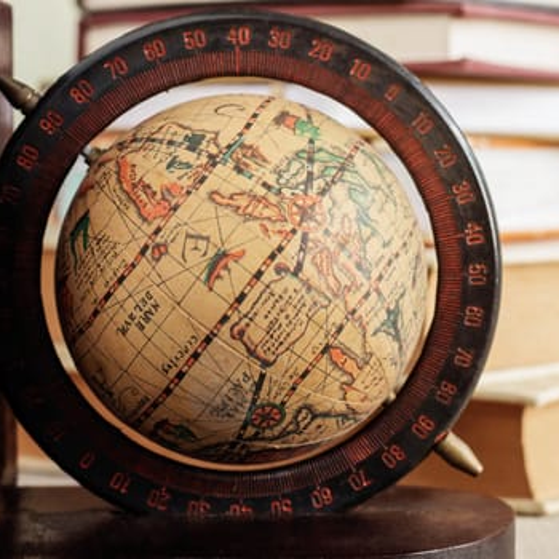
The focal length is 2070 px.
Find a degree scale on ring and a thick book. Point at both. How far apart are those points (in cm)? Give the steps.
Degree scale on ring: pixel (408, 142), depth ≈ 55.1 cm
Thick book: pixel (527, 107), depth ≈ 68.5 cm
Difference in the image plane ≈ 4.5 cm
Depth difference = 68.5 − 55.1 = 13.4 cm
Distance = √(difference in the image plane² + depth difference²) = √(4.5² + 13.4²) = 14.1 cm
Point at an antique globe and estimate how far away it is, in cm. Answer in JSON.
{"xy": [241, 280], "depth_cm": 51.1}
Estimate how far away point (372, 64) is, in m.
0.55
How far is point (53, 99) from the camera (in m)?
0.54
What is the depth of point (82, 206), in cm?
53.3
